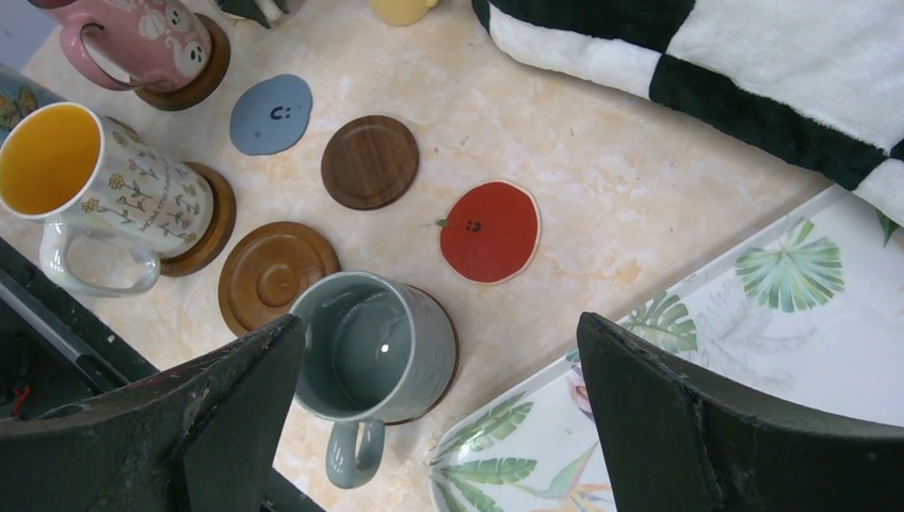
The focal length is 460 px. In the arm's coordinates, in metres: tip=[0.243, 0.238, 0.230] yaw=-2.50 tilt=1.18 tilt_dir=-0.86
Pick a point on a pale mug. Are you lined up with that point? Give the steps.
Pale mug: pixel (381, 351)
Where the gripper would land if lowered vertically: (493, 369)
Error right in the image ≈ -0.088 m
Error up in the image ≈ 0.014 m
Image right, in the arm's axes = (cos(yaw), sin(yaw)) = (cos(-2.50), sin(-2.50)) = (-0.801, -0.598)
Image up, in the arm's axes = (-sin(yaw), cos(yaw)) = (0.598, -0.801)
Move = error right × image right + error up × image up = -0.088 × (-0.801, -0.598) + 0.014 × (0.598, -0.801) = (0.079, 0.041) m
Target = tip + move = (0.243, 0.238) + (0.079, 0.041) = (0.322, 0.279) m
Length of the move = √(0.079² + 0.041²) = 0.089 m
Lined up (within 0.02 m)? 0.089 ≥ 0.02, so no
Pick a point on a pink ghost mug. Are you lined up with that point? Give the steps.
Pink ghost mug: pixel (148, 34)
Where the gripper would land if lowered vertically: (493, 369)
Error right in the image ≈ -0.283 m
Error up in the image ≈ 0.276 m
Image right, in the arm's axes = (cos(yaw), sin(yaw)) = (cos(-2.50), sin(-2.50)) = (-0.801, -0.598)
Image up, in the arm's axes = (-sin(yaw), cos(yaw)) = (0.598, -0.801)
Move = error right × image right + error up × image up = -0.283 × (-0.801, -0.598) + 0.276 × (0.598, -0.801) = (0.392, -0.052) m
Target = tip + move = (0.243, 0.238) + (0.392, -0.052) = (0.635, 0.186) m
Length of the move = √(0.392² + (-0.052)²) = 0.395 m
Lined up (within 0.02 m)? 0.395 ≥ 0.02, so no
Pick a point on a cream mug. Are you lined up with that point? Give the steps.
Cream mug: pixel (89, 184)
Where the gripper would land if lowered vertically: (493, 369)
Error right in the image ≈ -0.253 m
Error up in the image ≈ 0.112 m
Image right, in the arm's axes = (cos(yaw), sin(yaw)) = (cos(-2.50), sin(-2.50)) = (-0.801, -0.598)
Image up, in the arm's axes = (-sin(yaw), cos(yaw)) = (0.598, -0.801)
Move = error right × image right + error up × image up = -0.253 × (-0.801, -0.598) + 0.112 × (0.598, -0.801) = (0.270, 0.062) m
Target = tip + move = (0.243, 0.238) + (0.270, 0.062) = (0.513, 0.300) m
Length of the move = √(0.270² + 0.062²) = 0.277 m
Lined up (within 0.02 m)? 0.277 ≥ 0.02, so no
